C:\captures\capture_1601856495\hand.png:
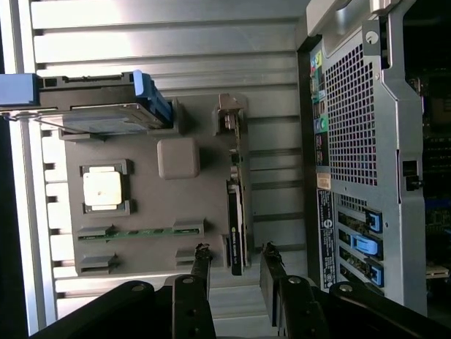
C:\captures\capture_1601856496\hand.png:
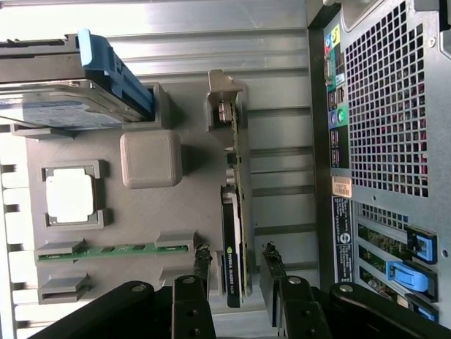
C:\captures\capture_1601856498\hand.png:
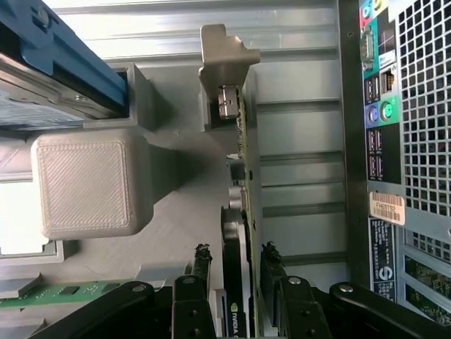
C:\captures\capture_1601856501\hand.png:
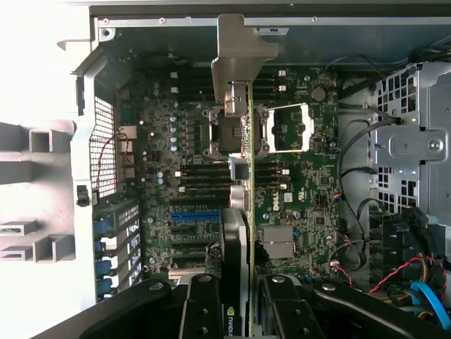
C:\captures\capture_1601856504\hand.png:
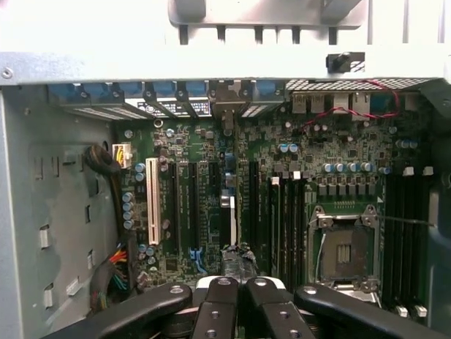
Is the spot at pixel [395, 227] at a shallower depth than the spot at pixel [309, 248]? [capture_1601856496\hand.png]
Yes.
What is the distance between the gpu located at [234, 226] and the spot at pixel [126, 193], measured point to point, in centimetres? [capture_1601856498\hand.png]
7.8
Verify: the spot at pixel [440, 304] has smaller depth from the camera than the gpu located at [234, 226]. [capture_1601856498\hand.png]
No.
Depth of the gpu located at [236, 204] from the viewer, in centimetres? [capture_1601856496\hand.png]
21.1
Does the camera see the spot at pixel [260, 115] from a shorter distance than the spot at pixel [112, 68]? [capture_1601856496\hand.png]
No.
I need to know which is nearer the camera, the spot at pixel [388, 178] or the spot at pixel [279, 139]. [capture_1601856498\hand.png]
spot at pixel [388, 178]
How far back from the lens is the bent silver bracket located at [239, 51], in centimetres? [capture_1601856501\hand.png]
12.4
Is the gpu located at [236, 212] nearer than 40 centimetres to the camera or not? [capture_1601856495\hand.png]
Yes.
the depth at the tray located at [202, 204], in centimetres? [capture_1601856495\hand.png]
34.6
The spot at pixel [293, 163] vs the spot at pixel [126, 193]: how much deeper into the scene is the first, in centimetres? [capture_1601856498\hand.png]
14.8
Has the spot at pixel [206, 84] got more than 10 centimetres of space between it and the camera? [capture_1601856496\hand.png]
Yes.
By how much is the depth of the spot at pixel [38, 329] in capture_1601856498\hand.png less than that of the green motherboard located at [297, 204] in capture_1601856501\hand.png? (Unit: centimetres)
21.0
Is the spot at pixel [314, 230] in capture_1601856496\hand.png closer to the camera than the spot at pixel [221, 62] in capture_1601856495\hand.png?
Yes.
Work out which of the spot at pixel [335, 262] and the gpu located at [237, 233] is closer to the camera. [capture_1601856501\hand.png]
gpu located at [237, 233]
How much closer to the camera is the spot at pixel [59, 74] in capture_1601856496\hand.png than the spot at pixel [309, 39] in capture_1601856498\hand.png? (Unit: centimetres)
9.0
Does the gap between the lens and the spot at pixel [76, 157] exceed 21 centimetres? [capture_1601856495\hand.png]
Yes.
